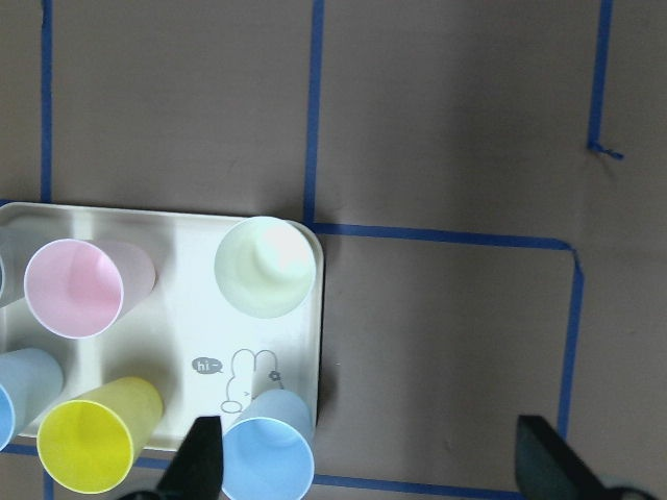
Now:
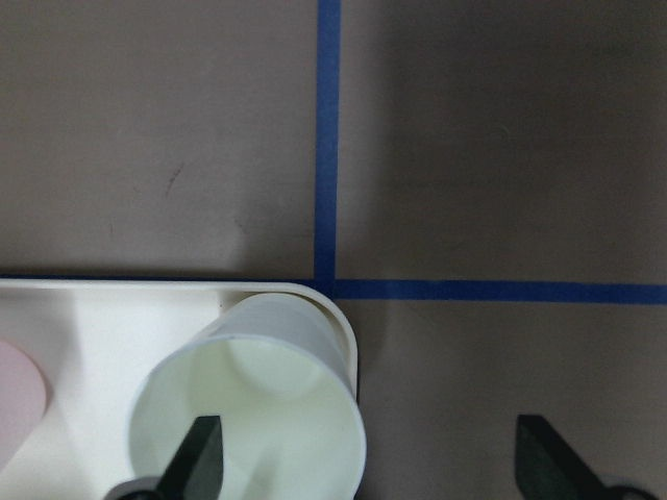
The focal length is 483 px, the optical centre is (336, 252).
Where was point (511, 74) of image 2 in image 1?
[405, 118]
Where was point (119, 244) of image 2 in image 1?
[201, 197]
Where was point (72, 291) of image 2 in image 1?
[174, 219]
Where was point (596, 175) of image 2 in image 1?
[450, 171]
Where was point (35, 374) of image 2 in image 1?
[151, 264]
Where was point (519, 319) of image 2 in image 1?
[411, 248]
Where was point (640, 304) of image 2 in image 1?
[477, 243]
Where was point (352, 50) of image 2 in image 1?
[326, 104]
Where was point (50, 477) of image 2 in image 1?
[149, 328]
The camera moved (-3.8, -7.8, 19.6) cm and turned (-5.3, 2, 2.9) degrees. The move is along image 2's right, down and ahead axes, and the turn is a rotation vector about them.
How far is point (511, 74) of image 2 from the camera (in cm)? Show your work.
Same point in image 1: (405, 118)
Lens distortion: small
Without the rotation = (405, 118) rotated by (5.3, -2, -2.9) degrees = (382, 66)
Parallax in x = 382 - 511 = -129 px
Pixels from centre = 382 - 336 = 46 px
Depth = (focal length * move right - pixels from centre * move ahead) / parallax = (483 * (-3.8) - 46 * 19.6) / (-129) = (-1835.4 - 901.6) / (-129) = -2737 / (-129) = 21.2 cm
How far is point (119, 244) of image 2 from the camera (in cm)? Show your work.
Same point in image 1: (201, 197)
Lens distortion: small
Without the rotation = (201, 197) rotated by (5.3, -2, -2.9) degrees = (177, 158)
Parallax in y = 158 - 244 = -86 px
Pixels from centre = 158 - 252 = -94 px
Depth = (focal length * move down - pixels from centre * move ahead) / parallax = (483 * (-7.8) - (-94) * 19.6) / (-86) = (-3767.4 - (-1842.4)) / (-86) = -1925 / (-86) = 22.4 cm
